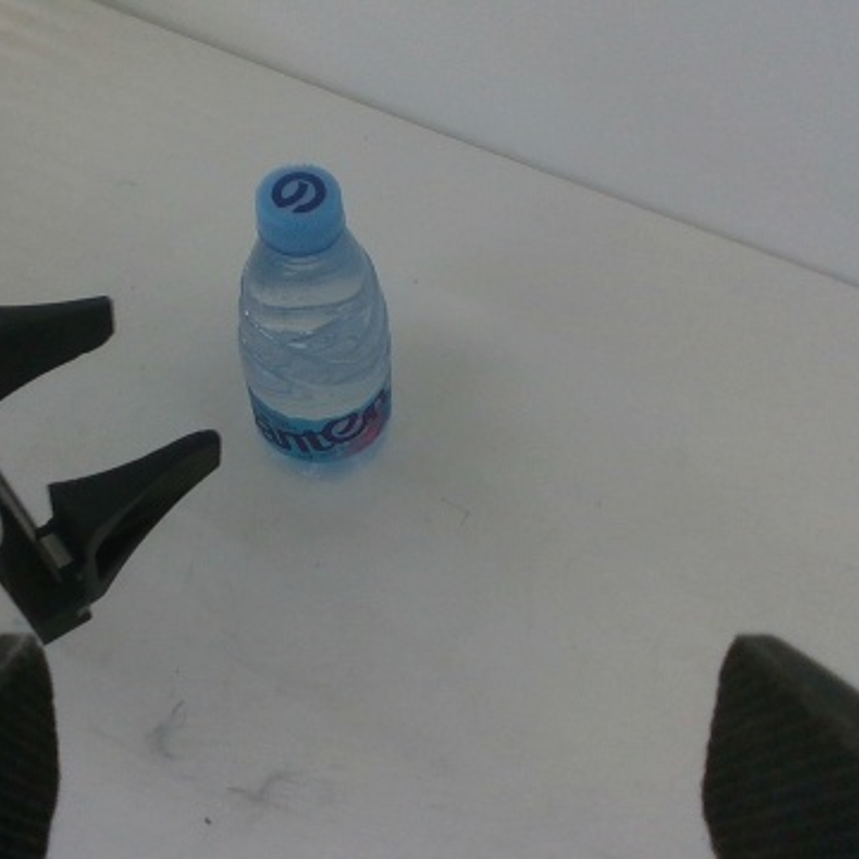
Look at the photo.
How far should the hand move laterally to line up with the blue-capped bottle (centimetres)?
=> 1.1 cm left.
How far ahead along the tool axis is the blue-capped bottle from the TCP (centimetres)?
=> 29.4 cm.
